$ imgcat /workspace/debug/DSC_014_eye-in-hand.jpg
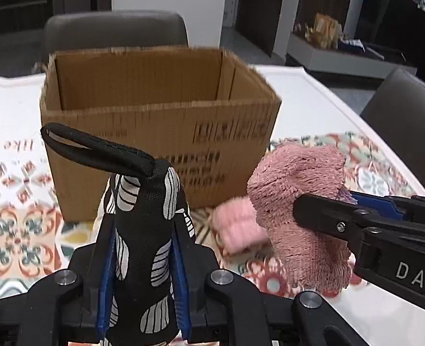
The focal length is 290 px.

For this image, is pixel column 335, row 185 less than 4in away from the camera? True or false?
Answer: False.
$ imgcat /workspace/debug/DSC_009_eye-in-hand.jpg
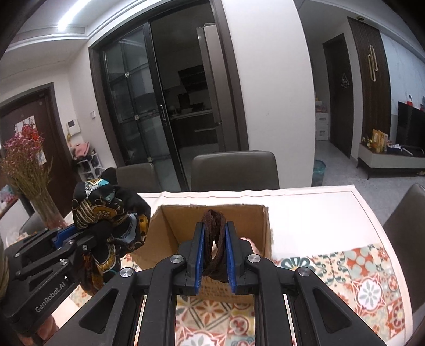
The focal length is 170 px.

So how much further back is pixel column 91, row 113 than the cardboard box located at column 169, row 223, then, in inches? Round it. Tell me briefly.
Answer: About 46in further away.
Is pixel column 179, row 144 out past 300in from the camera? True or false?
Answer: False.
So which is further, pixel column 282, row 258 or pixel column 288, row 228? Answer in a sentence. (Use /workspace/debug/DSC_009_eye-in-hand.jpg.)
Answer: I'd go with pixel column 288, row 228.
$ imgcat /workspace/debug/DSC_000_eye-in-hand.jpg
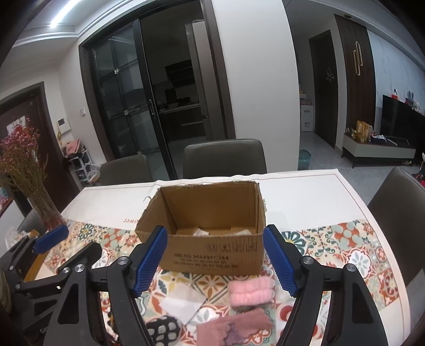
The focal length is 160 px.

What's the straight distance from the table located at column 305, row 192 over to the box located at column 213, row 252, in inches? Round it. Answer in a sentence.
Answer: It comes to 16in.
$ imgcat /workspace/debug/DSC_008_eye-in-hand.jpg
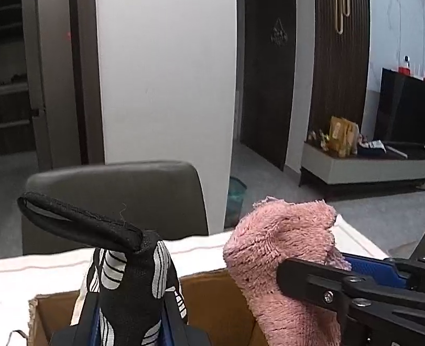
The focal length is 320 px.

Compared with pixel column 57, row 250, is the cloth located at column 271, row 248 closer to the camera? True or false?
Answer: True.
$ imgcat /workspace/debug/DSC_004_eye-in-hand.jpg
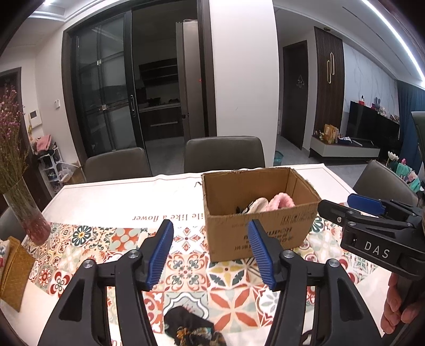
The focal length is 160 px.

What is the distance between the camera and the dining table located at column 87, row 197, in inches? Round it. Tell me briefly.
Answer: Approximately 23in.
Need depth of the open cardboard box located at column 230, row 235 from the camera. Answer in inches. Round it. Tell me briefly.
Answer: Maybe 11in.
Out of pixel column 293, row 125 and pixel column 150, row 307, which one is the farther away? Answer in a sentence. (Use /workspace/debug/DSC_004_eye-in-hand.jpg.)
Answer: Pixel column 293, row 125 is farther.
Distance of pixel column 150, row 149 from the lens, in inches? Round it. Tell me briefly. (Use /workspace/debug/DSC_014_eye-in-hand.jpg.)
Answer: About 10in from the camera.
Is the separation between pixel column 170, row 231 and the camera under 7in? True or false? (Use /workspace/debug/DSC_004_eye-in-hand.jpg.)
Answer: True.
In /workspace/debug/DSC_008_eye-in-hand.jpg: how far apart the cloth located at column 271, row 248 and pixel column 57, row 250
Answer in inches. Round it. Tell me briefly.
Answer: approx 21in
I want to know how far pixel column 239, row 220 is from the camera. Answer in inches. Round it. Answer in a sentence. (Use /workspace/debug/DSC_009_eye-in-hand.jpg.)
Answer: I'd say 13in.
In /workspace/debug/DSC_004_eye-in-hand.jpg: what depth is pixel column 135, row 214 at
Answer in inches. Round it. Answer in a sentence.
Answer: It's about 19in away.
